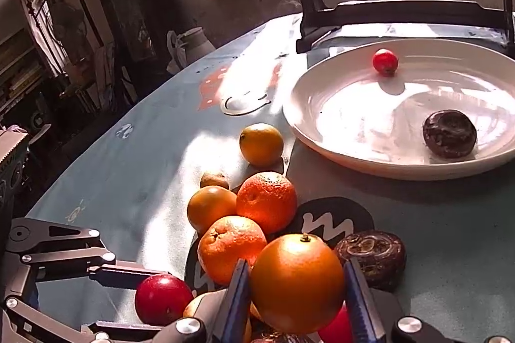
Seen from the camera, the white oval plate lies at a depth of 28.9 cm.
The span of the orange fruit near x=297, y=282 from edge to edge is 3.5 cm.
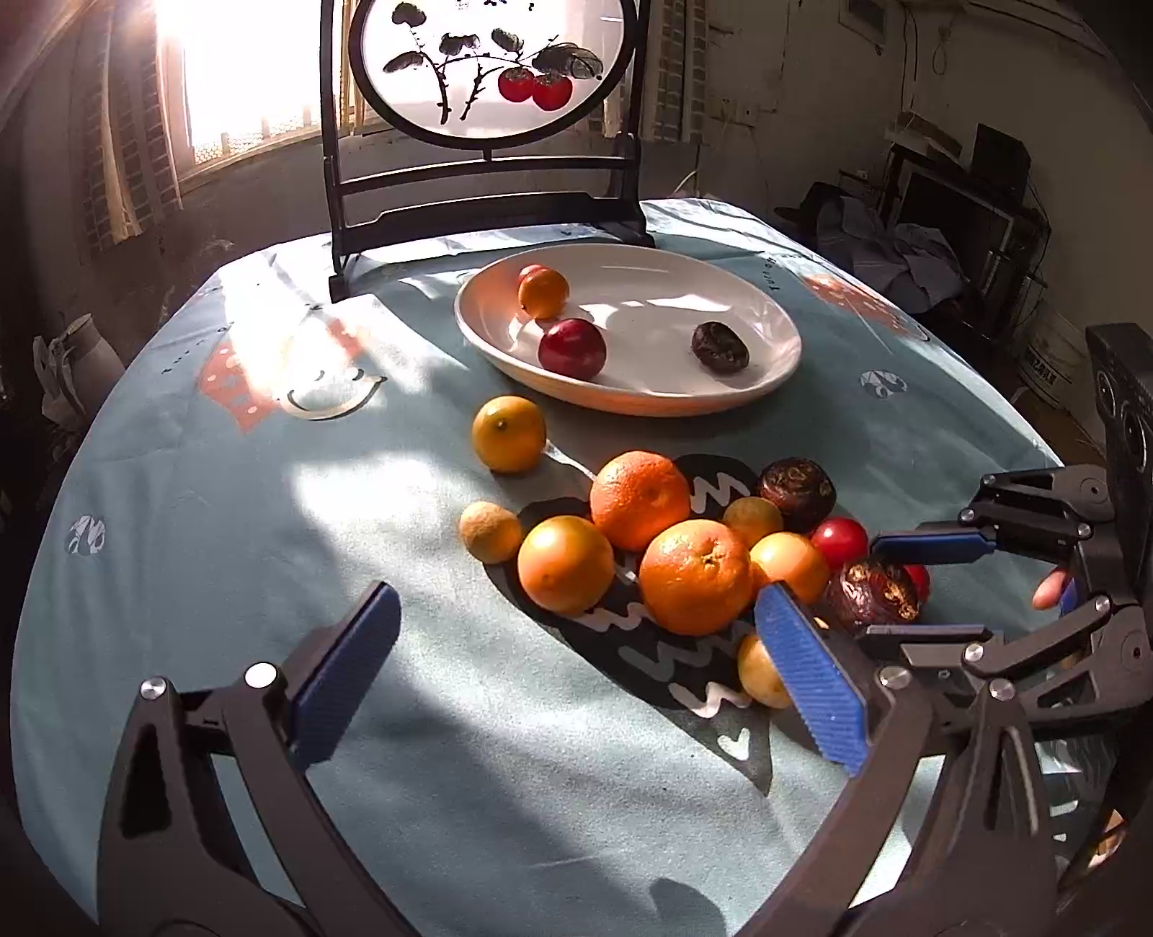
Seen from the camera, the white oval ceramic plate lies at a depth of 37.7 cm.
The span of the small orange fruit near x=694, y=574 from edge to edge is 4.3 cm.
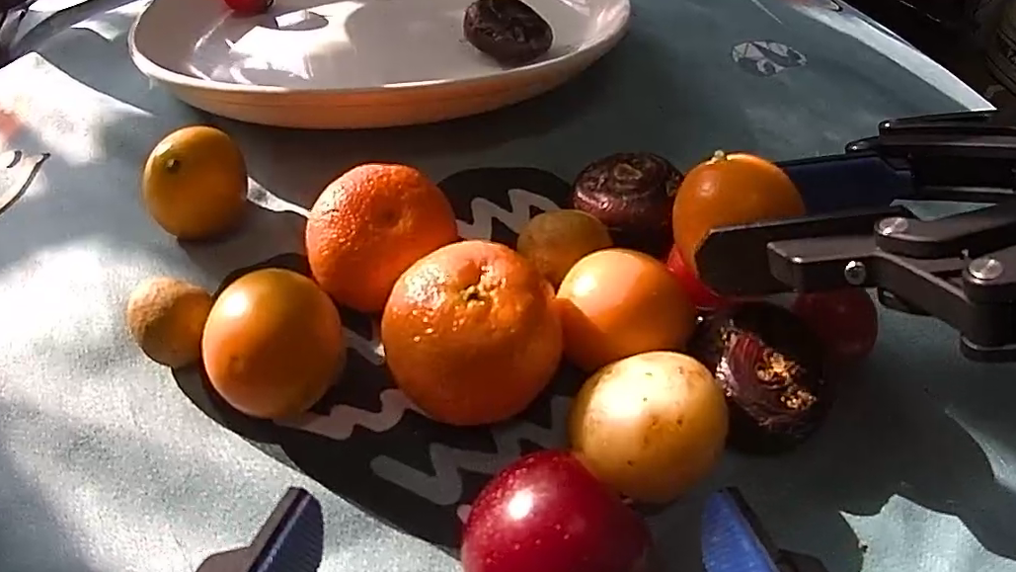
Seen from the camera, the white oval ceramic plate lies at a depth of 27.6 cm.
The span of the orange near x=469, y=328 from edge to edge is 4.2 cm.
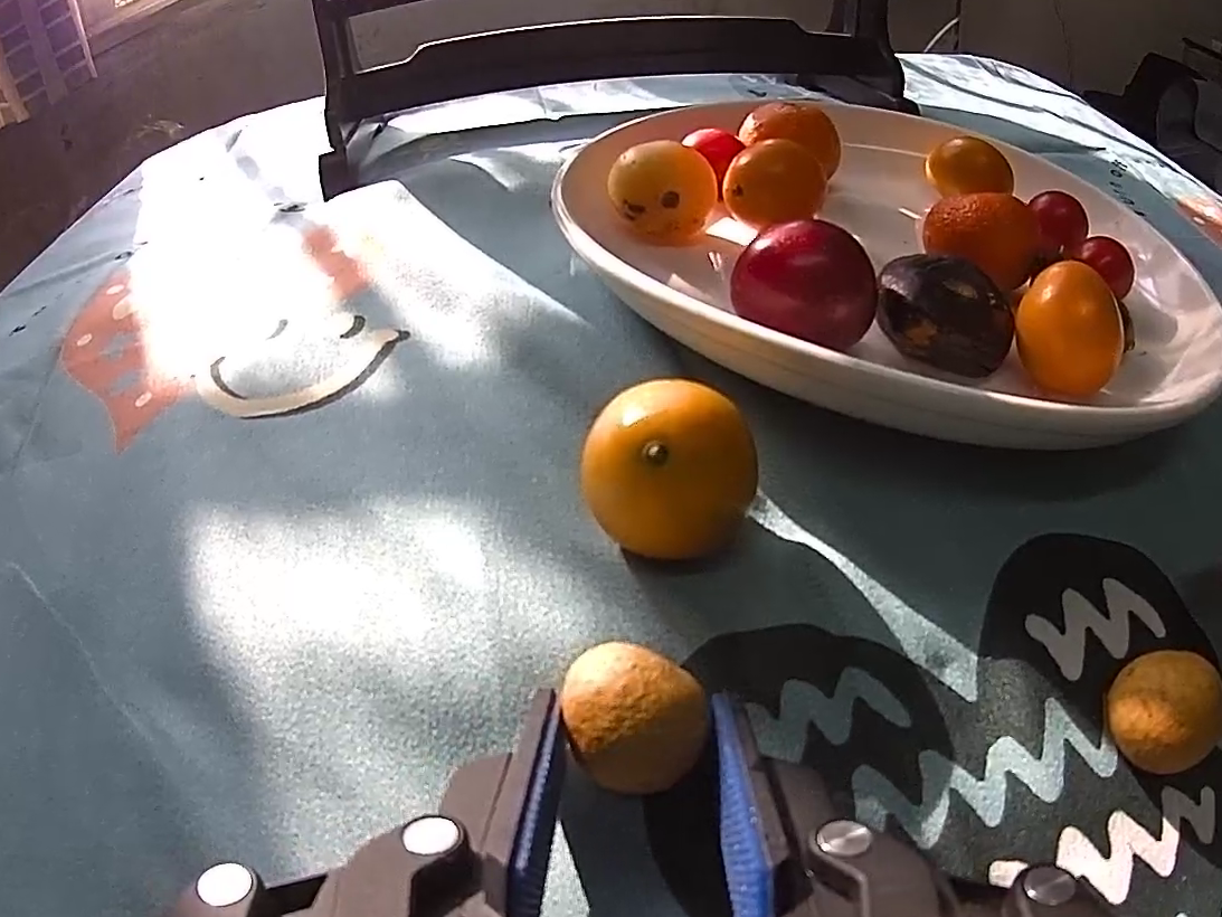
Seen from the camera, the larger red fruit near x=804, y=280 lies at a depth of 16.6 cm.
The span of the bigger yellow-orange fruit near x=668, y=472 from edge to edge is 3.6 cm.
